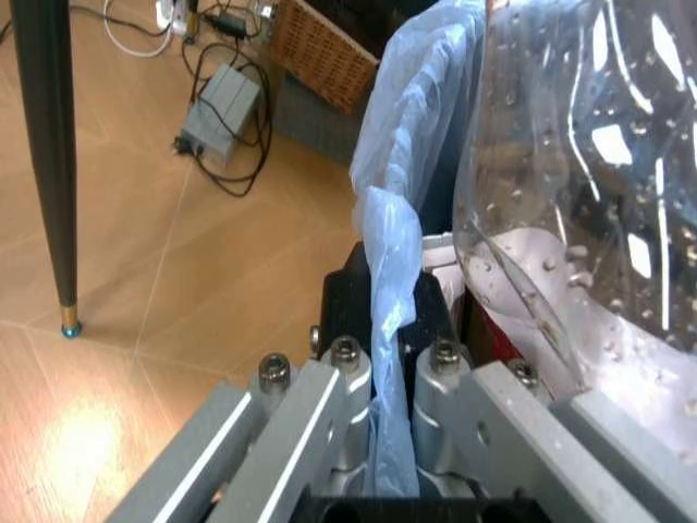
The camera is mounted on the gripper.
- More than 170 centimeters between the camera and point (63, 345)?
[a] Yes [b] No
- [b] No
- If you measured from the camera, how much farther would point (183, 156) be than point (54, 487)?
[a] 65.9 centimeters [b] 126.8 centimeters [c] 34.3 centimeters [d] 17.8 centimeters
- [c] 34.3 centimeters
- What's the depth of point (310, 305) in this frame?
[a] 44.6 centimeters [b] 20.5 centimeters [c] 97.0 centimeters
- [c] 97.0 centimeters
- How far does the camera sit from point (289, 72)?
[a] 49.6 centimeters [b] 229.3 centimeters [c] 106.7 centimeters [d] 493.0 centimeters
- [c] 106.7 centimeters
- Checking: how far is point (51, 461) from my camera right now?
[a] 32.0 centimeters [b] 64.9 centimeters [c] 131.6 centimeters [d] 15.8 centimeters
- [b] 64.9 centimeters
